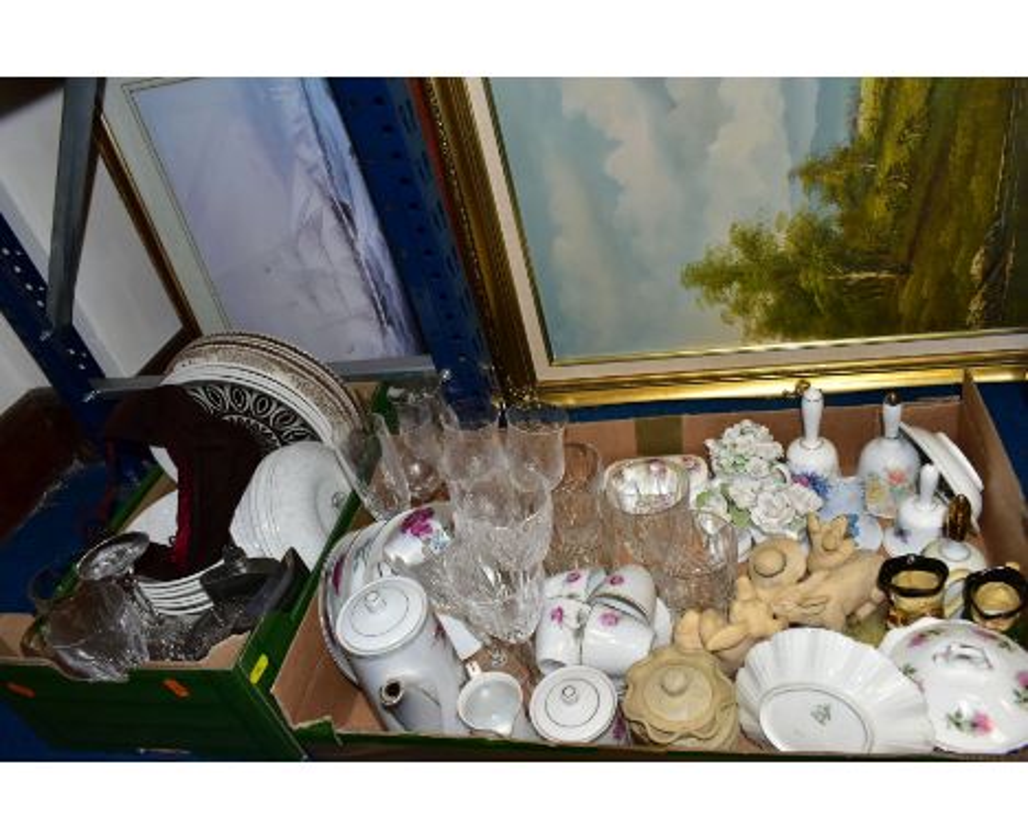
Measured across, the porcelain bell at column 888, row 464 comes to 0.06 m.
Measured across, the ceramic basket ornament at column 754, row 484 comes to 0.13 m.
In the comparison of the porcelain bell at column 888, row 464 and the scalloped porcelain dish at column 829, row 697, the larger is the scalloped porcelain dish.
